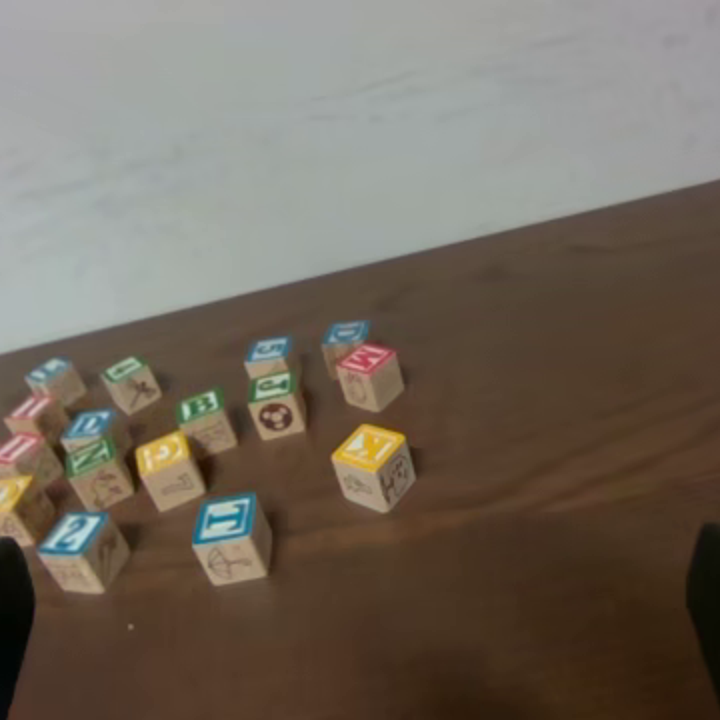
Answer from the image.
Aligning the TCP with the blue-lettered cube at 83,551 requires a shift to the left.
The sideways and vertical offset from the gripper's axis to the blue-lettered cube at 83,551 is 0.134 meters to the left and 0.153 meters down.
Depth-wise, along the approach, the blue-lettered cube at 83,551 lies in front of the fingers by 0.183 meters.
